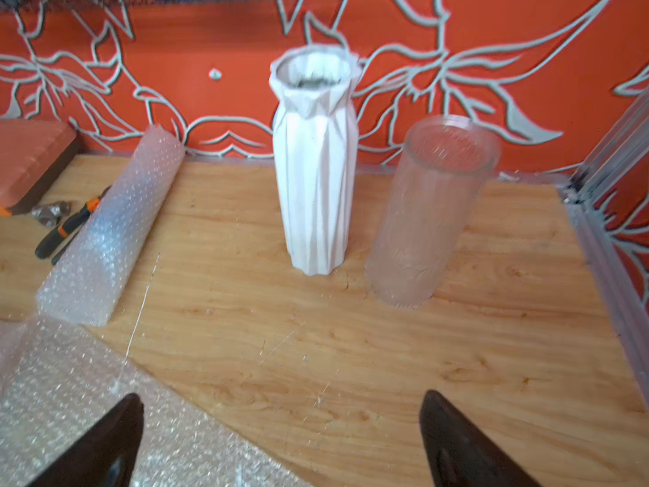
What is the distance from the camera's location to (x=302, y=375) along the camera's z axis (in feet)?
1.11

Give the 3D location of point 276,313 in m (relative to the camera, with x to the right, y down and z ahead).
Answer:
(-0.064, 0.082, 0.378)

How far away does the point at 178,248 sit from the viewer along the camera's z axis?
42.8cm

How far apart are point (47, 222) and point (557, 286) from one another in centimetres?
74.1

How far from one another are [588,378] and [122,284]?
54.2 cm

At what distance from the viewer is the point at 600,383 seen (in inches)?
13.73

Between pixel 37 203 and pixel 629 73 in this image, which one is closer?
pixel 629 73

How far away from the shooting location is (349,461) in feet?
0.98

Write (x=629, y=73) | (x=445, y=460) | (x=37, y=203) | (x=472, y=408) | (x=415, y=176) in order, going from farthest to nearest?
(x=37, y=203) → (x=629, y=73) → (x=472, y=408) → (x=415, y=176) → (x=445, y=460)

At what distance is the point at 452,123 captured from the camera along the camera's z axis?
258mm

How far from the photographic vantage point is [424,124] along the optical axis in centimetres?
25.6

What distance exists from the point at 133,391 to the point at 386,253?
0.32m

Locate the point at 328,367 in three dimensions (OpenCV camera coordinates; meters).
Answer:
(0.002, 0.130, 0.345)

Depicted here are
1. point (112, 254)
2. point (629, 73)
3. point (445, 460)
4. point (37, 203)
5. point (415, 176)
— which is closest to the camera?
point (445, 460)

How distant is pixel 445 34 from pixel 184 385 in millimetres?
503

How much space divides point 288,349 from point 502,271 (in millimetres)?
286

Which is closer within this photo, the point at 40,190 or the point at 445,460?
the point at 445,460

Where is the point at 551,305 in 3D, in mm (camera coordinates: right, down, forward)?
(260, 67, 394)

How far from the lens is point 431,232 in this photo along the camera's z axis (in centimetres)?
27.8

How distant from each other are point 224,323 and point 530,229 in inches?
16.86

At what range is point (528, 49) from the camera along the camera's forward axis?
40.1cm

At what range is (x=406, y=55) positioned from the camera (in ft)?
1.36

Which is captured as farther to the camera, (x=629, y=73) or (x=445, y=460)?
(x=629, y=73)
